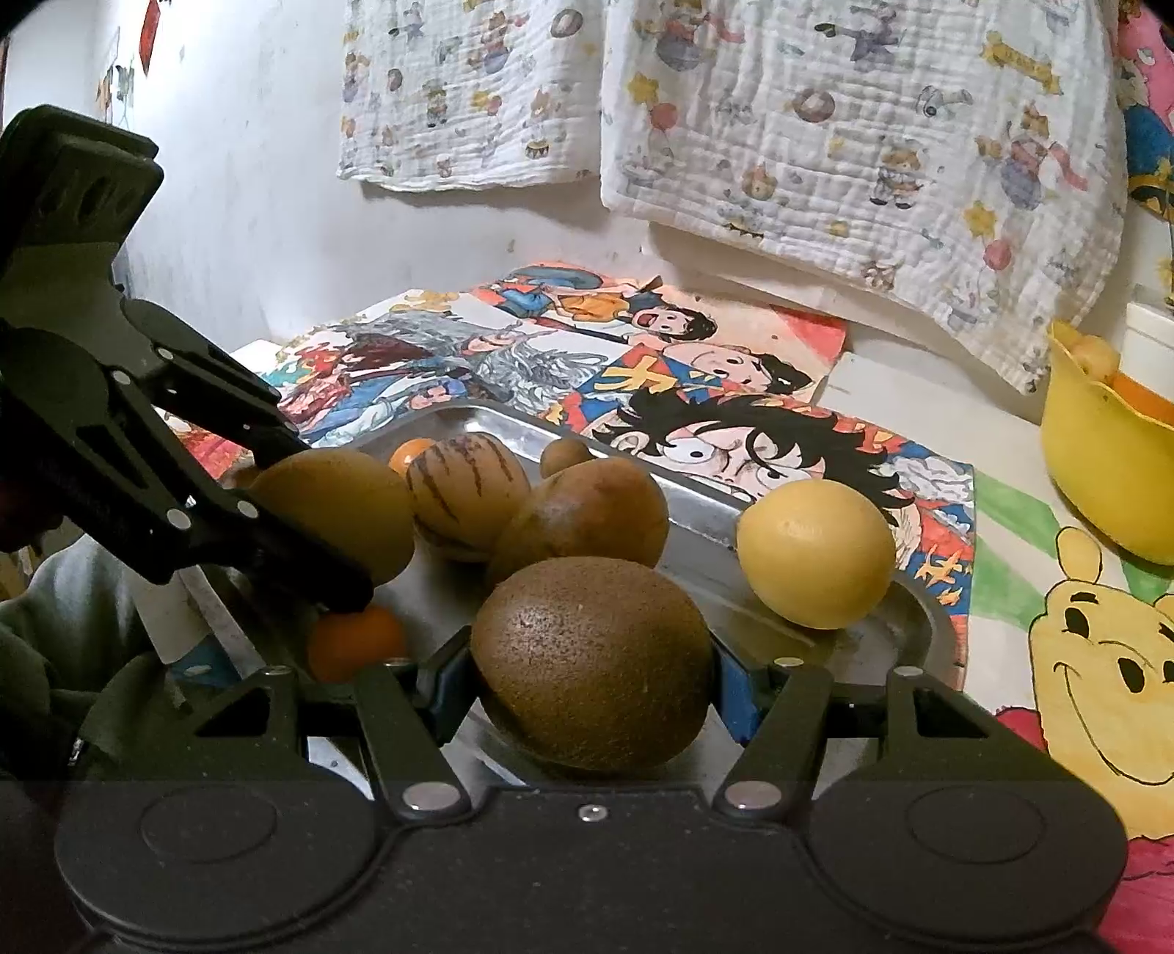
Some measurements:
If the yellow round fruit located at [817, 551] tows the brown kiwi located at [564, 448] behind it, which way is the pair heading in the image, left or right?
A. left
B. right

B

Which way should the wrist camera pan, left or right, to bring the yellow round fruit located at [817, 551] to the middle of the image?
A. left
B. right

B

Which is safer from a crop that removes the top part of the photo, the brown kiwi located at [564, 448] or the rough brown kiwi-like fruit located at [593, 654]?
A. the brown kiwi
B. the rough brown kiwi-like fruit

B

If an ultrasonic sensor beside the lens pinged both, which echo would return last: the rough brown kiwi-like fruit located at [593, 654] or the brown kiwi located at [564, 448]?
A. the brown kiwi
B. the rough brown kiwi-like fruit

A

